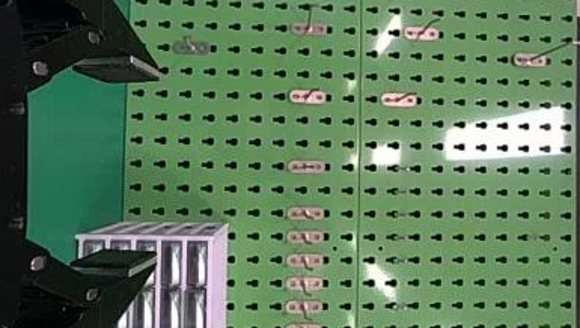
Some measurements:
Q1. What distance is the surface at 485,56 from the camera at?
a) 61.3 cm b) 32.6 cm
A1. a

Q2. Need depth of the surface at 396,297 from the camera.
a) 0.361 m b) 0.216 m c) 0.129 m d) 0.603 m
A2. d

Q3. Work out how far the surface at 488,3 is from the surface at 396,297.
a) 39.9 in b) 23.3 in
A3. b

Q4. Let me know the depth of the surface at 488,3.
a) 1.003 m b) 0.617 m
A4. b

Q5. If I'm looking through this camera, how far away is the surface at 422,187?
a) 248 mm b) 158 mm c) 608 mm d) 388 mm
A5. c

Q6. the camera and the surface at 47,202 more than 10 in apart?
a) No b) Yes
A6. b

